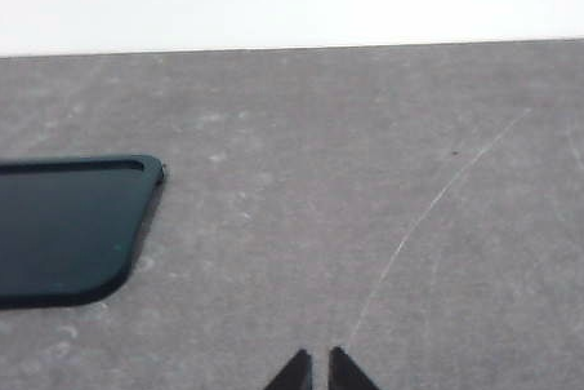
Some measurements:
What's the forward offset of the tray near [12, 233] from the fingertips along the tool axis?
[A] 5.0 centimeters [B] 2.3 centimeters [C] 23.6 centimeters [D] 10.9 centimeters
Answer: [C]
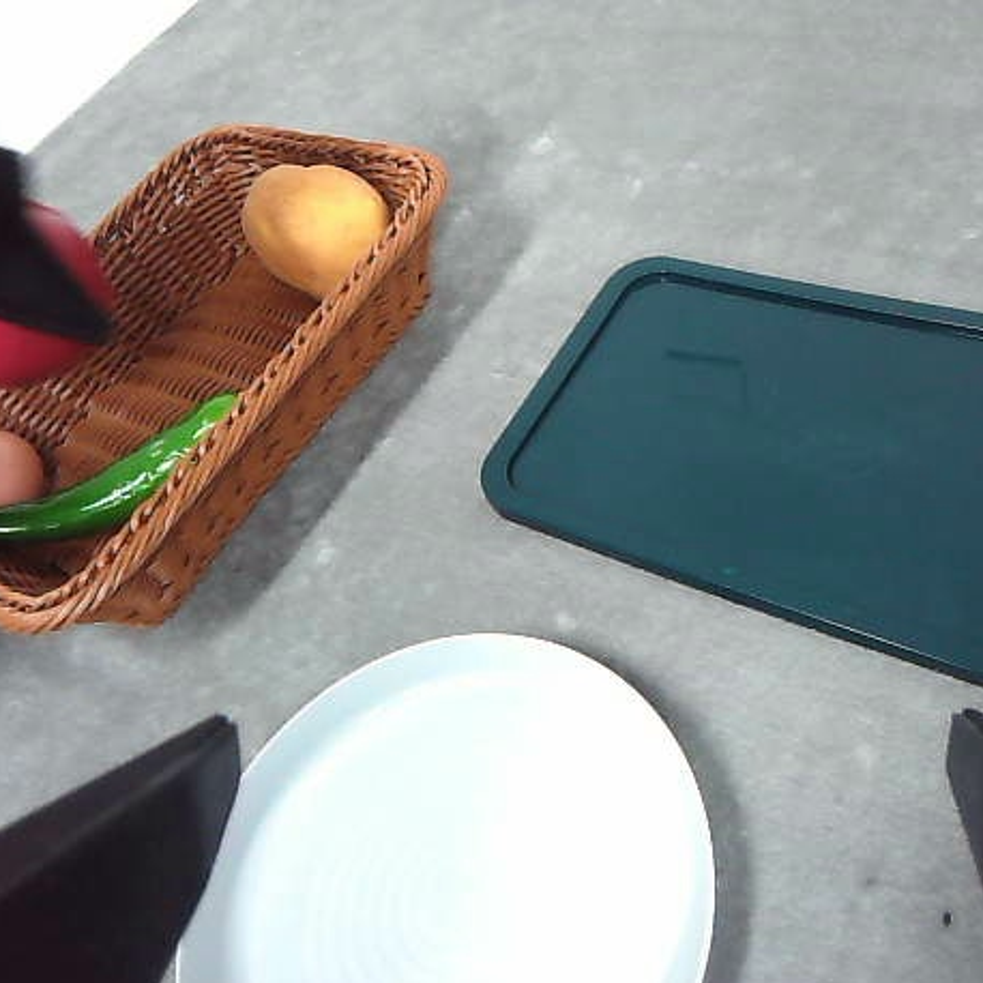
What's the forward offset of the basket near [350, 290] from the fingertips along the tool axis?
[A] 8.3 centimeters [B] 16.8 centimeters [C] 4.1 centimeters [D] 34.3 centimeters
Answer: [D]
